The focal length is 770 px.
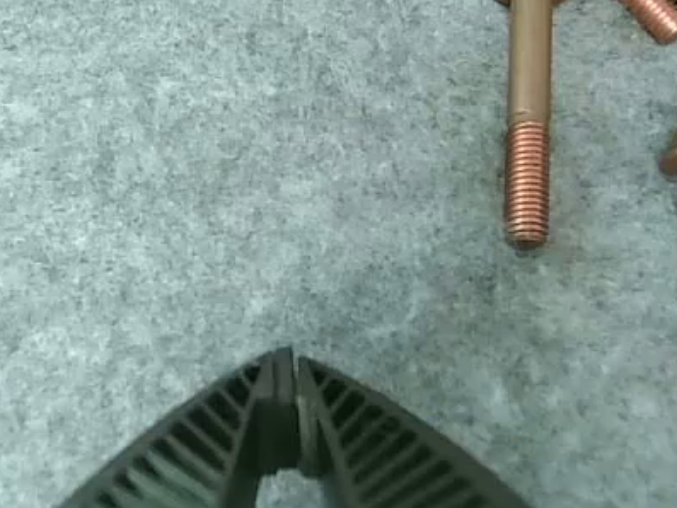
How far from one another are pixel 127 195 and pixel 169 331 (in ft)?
0.110

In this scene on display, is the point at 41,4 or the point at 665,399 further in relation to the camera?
the point at 41,4

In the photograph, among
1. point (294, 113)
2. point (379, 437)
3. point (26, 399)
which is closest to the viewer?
point (379, 437)

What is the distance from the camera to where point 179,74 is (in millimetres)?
184

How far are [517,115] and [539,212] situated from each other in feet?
0.078

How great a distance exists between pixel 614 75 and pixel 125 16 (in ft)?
0.397

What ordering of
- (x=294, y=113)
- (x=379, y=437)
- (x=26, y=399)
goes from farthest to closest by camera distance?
(x=294, y=113) > (x=26, y=399) > (x=379, y=437)

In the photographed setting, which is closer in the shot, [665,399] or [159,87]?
[665,399]

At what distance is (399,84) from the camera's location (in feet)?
0.607

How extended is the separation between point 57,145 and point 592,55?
0.130 metres

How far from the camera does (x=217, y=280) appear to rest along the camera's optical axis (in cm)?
16.7

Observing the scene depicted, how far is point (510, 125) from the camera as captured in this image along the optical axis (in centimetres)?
17.5

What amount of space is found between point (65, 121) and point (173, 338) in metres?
0.058

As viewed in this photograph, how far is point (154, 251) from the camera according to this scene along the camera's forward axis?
169 millimetres

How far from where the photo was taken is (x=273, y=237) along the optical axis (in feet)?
0.561

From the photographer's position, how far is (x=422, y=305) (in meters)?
0.167

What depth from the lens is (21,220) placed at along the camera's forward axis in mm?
170

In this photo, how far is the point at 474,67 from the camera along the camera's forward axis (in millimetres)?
188

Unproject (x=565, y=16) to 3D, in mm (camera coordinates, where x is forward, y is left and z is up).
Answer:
(194, -57, 60)

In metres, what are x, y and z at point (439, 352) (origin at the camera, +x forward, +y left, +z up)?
(0.164, -0.021, -0.021)

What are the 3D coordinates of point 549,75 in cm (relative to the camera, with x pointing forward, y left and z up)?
(17.8, -4.9, 4.1)

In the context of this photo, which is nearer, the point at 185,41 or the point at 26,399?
the point at 26,399
